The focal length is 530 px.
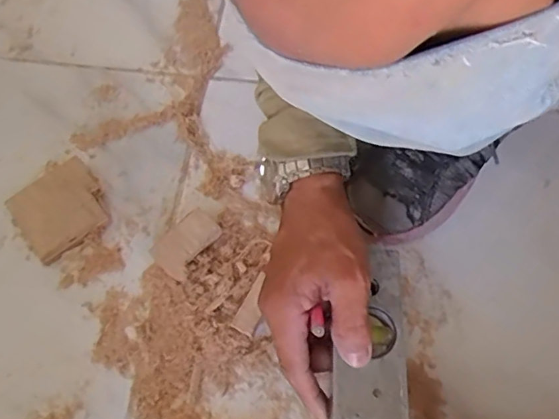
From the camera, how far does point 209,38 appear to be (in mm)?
561

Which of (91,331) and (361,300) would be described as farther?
(91,331)

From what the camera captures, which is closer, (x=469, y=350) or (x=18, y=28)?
(x=469, y=350)

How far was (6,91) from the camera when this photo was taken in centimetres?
53.9

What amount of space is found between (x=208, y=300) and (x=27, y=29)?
0.37 metres

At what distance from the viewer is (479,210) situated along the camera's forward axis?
1.552ft

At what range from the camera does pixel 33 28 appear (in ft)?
1.88

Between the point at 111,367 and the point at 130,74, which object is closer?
the point at 111,367

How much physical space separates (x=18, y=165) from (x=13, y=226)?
0.210ft

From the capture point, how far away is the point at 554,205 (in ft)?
1.57

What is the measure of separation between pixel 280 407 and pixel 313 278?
0.458ft

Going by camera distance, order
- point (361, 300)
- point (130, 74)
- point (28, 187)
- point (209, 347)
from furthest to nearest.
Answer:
1. point (130, 74)
2. point (28, 187)
3. point (209, 347)
4. point (361, 300)

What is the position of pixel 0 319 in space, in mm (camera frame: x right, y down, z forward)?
(-237, 94, 451)

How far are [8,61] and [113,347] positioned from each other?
32.9 centimetres

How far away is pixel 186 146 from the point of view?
0.51 metres

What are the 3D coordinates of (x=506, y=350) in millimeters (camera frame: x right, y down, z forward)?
(186, 116, 432)

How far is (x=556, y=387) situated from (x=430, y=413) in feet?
0.34

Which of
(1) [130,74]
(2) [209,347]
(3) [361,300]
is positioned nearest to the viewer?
(3) [361,300]

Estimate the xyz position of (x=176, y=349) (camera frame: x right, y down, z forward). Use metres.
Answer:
(-0.084, 0.114, 0.432)

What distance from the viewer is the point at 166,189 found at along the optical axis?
49.7cm

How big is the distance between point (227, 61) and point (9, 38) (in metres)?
0.24

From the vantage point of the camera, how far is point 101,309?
451 mm

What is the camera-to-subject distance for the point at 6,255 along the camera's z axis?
1.557 feet
